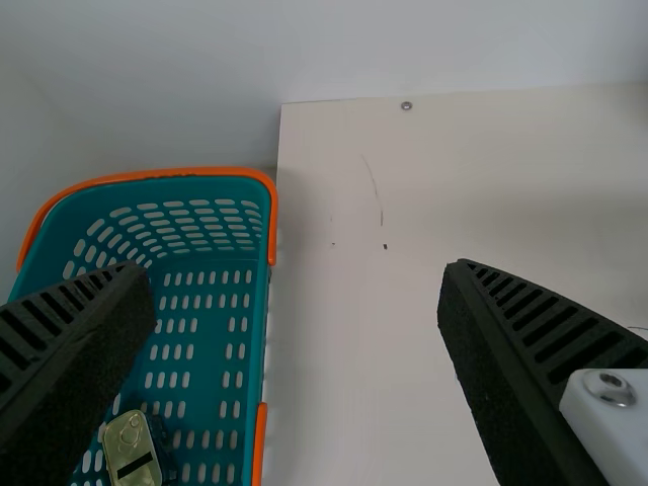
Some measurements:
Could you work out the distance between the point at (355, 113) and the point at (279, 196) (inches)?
6.3 in.
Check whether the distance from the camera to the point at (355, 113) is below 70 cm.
Yep.
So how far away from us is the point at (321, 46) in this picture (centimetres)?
47.8 cm.
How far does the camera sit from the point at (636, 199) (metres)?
0.440 m.
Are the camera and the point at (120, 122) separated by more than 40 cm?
Yep.
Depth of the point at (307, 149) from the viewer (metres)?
0.516 m.
